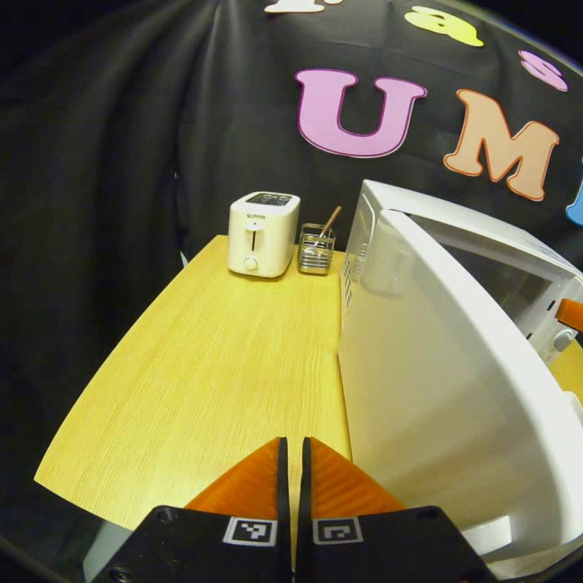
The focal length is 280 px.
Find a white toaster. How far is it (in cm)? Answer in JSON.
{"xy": [266, 211], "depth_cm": 48.3}
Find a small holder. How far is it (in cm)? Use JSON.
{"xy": [317, 245], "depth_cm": 61.5}
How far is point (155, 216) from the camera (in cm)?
64.3
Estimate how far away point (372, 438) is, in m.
0.232
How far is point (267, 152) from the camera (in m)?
0.624
